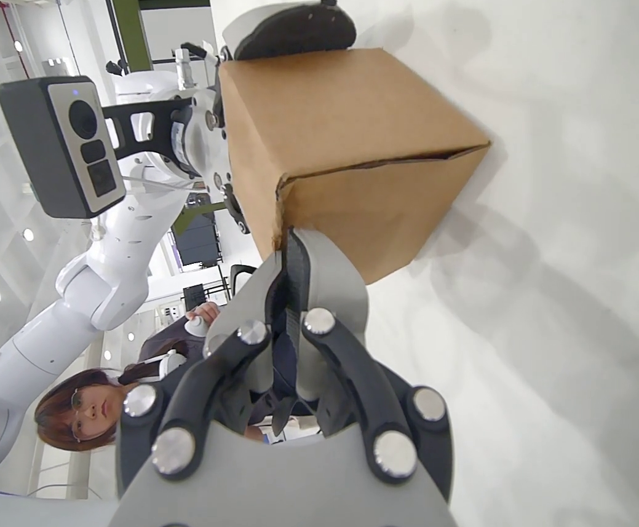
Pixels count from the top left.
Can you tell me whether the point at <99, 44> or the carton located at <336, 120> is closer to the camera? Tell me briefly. I'd say the carton located at <336, 120>.
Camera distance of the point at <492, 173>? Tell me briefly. 110 millimetres.
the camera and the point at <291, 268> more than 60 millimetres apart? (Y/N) Y
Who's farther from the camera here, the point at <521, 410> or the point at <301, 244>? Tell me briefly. The point at <521, 410> lies farther out.
